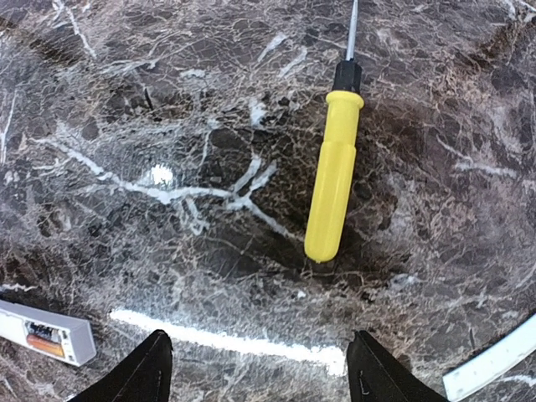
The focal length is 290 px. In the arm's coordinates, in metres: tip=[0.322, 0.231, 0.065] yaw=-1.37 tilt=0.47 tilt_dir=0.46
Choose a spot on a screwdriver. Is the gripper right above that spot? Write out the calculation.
Screwdriver: at (345, 102)
Where the gripper would land: (275, 299)
Offset right in the picture ~ 0.036 m
Offset up in the picture ~ 0.098 m
Picture right, in the arm's axes = (cos(yaw), sin(yaw)) = (cos(-1.37), sin(-1.37)) = (0.199, -0.980)
Picture up, in the arm's axes = (-sin(yaw), cos(yaw)) = (0.980, 0.199)
Move = offset right * picture right + offset up * picture up = 0.036 * (0.199, -0.980) + 0.098 * (0.980, 0.199) = (0.103, -0.016) m
Target = tip + move = (0.322, 0.231) + (0.103, -0.016) = (0.425, 0.215) m
Distance to move = sqrt(0.103**2 + (-0.016)**2) = 0.104 m
Lined up (within 0.02 m)? 0.104 >= 0.02, so no
